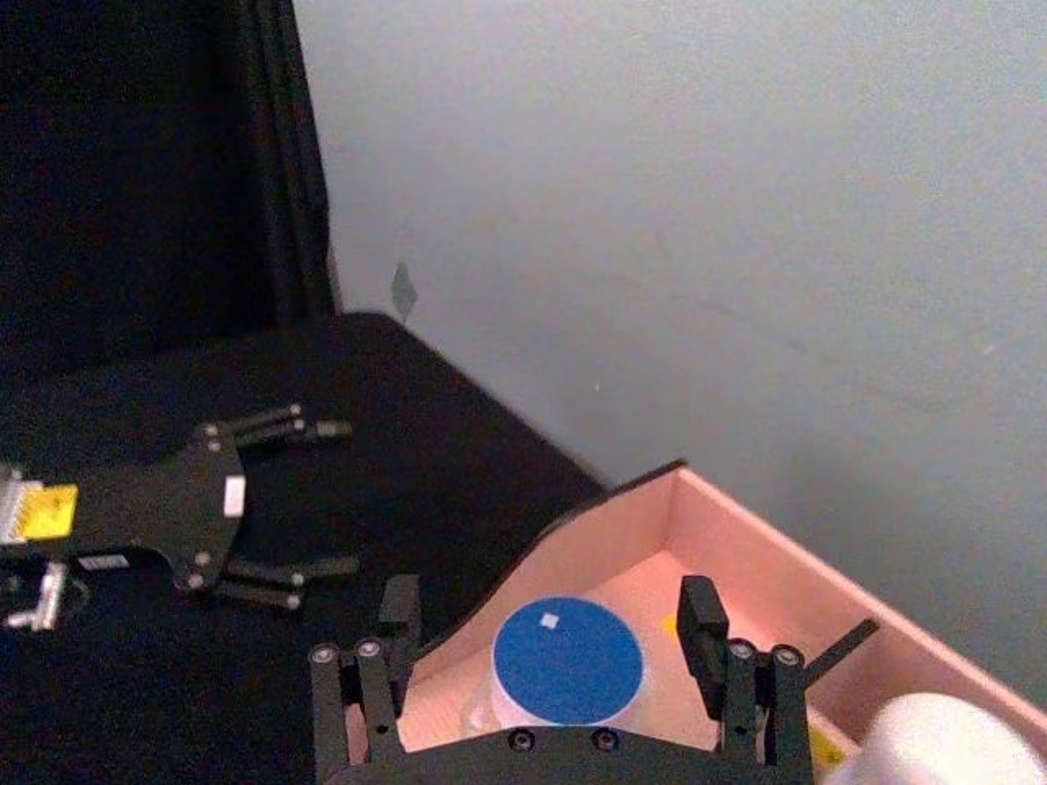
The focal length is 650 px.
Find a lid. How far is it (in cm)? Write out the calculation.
Location: (566, 664)
Edge pixels: (494, 659), (643, 659)
Size in the image = 643 - 494 = 149 px
Actual size: about 5.1 cm
Distance = focal length * actual size / size in the image = 650 * 5.1 / 149 = 22.2 cm
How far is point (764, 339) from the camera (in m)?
0.365
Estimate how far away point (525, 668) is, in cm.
21.8
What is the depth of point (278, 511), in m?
0.490
